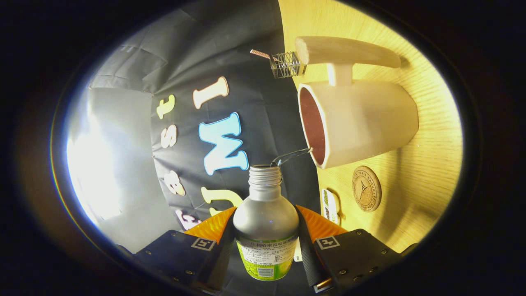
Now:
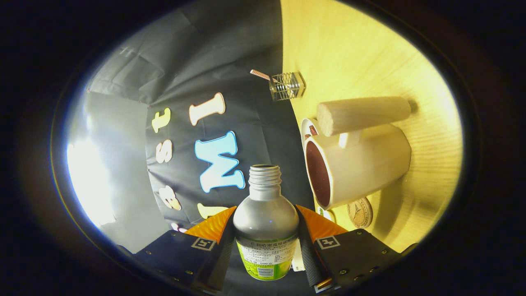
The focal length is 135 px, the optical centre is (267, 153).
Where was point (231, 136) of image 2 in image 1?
[234, 117]
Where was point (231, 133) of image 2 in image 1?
[234, 114]
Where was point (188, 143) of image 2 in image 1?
[192, 126]
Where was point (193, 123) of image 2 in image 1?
[197, 107]
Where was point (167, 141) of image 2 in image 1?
[172, 126]
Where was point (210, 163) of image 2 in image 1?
[214, 145]
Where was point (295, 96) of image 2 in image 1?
[296, 74]
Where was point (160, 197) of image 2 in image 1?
[165, 183]
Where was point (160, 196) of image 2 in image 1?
[164, 182]
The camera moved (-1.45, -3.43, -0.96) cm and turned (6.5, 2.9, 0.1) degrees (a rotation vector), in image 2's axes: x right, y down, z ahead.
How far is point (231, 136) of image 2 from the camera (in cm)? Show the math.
Same point in image 1: (234, 117)
Lens distortion: too large to triangulate
Estimated depth: about 69.4 cm
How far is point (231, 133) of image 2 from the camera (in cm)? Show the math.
Same point in image 1: (234, 114)
Lens distortion: too large to triangulate
Estimated depth: about 69.4 cm
